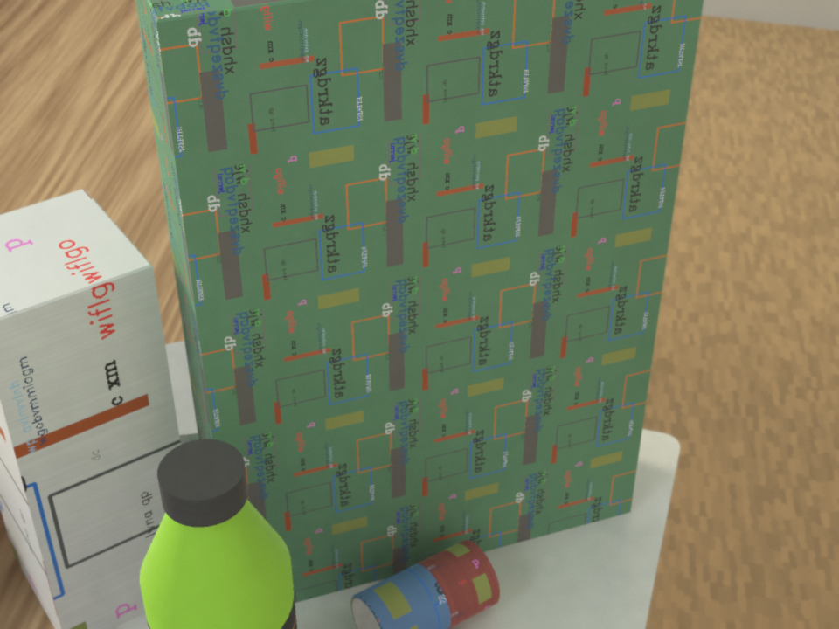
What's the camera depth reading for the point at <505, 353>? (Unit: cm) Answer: about 55.8 centimeters
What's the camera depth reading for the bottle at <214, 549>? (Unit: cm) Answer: about 44.3 centimeters
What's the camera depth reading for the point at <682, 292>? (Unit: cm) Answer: about 219.5 centimeters
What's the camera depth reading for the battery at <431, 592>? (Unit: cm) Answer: about 57.4 centimeters
